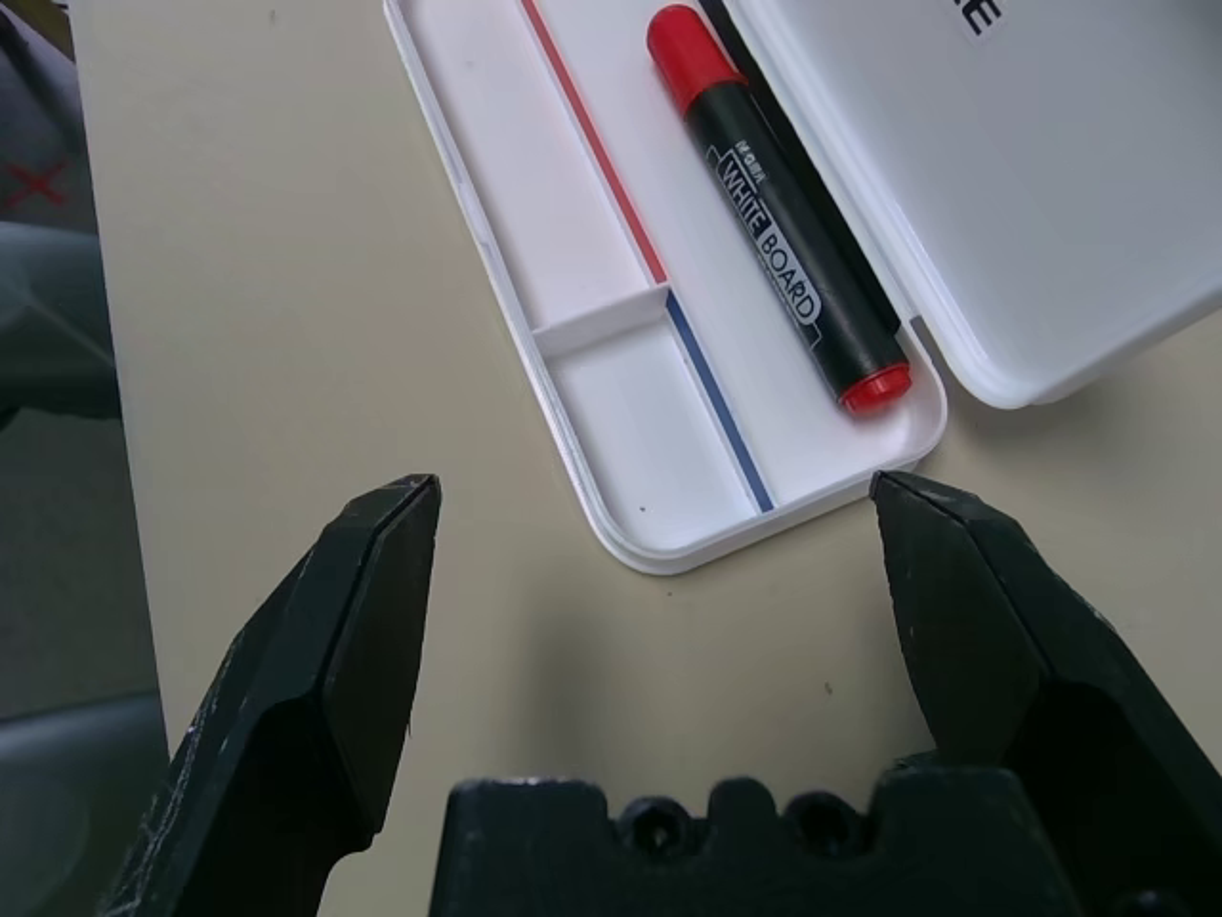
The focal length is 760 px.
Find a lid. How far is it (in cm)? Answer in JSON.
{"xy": [1016, 153], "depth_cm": 14.7}
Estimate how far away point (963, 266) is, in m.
0.165
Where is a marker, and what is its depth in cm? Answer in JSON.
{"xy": [860, 358], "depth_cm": 17.2}
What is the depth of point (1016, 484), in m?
0.179
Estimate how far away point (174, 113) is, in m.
0.216
